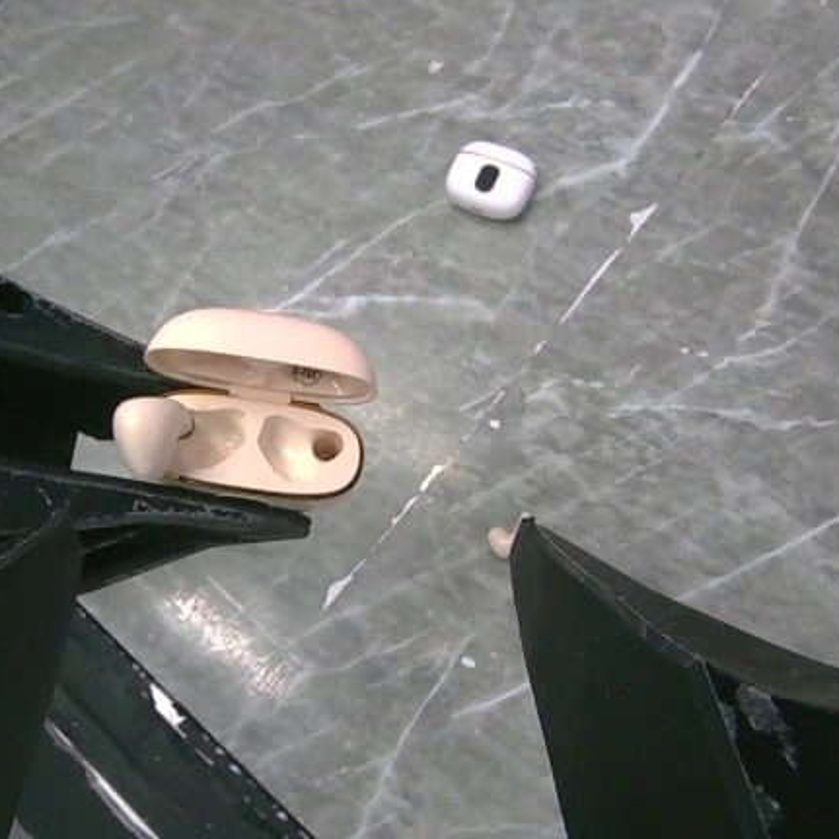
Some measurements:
<question>How big is the sideways gap from the hand to the charging case at (267,370), and which way (centimetres)?</question>
<answer>Maybe 0.7 cm to the left.</answer>
<question>Euclidean distance, fingertips → the lid at (218,347) (centimetres)?</question>
<answer>Approximately 4.6 cm.</answer>
<question>How far does the hand need to go straight ahead to be even with the charging case at (267,370) (centimetres)?</question>
<answer>Still 4.6 cm.</answer>
